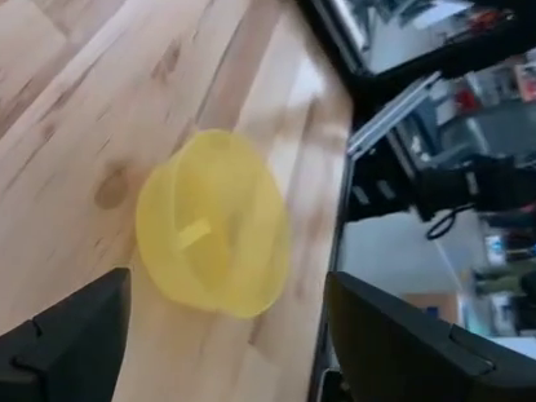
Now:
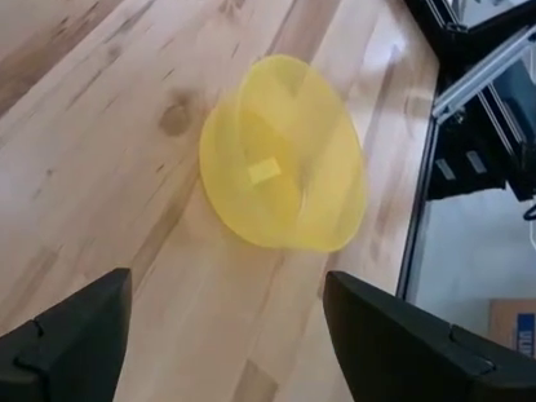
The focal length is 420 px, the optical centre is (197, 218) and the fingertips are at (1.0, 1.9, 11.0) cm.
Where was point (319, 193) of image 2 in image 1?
[248, 246]
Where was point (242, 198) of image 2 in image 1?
[177, 262]
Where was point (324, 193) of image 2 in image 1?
[251, 250]
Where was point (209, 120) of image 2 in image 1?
[145, 187]
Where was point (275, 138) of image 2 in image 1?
[207, 199]
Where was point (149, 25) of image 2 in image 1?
[83, 97]
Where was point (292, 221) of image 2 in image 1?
[223, 281]
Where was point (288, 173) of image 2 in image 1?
[219, 231]
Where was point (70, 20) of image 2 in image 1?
[2, 102]
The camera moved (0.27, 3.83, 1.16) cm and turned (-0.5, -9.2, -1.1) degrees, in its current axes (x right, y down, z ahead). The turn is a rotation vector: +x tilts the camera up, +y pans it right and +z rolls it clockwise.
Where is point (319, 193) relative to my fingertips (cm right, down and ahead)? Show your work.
Same point in image 1: (248, 246)
Lens distortion: small
Corrected for the turn = (248, 246) rotated by (0.5, 9.2, 1.1) degrees = (318, 245)
Parallax in y = 245 − 193 = 52 px
Pixels from centre = 245 − 218 = 27 px
Depth = (focal length × move down − pixels from centre × move ahead) ÷ parallax = (420 × 3.83 − 27 × 1.16) ÷ 52 = (1608.6 − 31.32) ÷ 52 = 1577.28 ÷ 52 = 30.3 cm
Right of the camera = (x − centre x) × depth ÷ focal length = (319 − 197) × 30.3 ÷ 420 = 8.8 cm
Down from the camera = (y − centre y) × depth ÷ focal length = (193 − 218) × 30.3 ÷ 420 = -1.8 cm
Offset = (right, down, depth) − fingertips = (8.8, -1.8, 30.3) − (1.0, 1.9, 11.0) = (7.8, -3.7, 19.3) cm
Would closing now pinch that exact spot? no
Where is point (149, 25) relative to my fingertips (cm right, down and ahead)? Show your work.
Same point in image 1: (83, 97)
Lens distortion: small
Corrected for the turn = (83, 97) rotated by (0.5, 9.2, 1.1) degrees = (155, 95)
Parallax in y = 95 − 25 = 70 px
Pixels from centre = 95 − 218 = -123 px
Depth = (focal length × move down − pixels from centre × move ahead) ÷ parallax = (420 × 3.83 − (-123) × 1.16) ÷ 70 = (1608.6 − (-142.68)) ÷ 70 = 1751.28 ÷ 70 = 25.0 cm
Right of the camera = (x − centre x) × depth ÷ focal length = (149 − 197) × 25.0 ÷ 420 = -2.9 cm
Down from the camera = (y − centre y) × depth ÷ focal length = (25 − 218) × 25.0 ÷ 420 = -11.5 cm
Offset = (right, down, depth) − fingertips = (-2.9, -11.5, 25.0) − (1.0, 1.9, 11.0) = (-3.9, -13.4, 14.0) cm
Would closing now pinch that exact spot? no
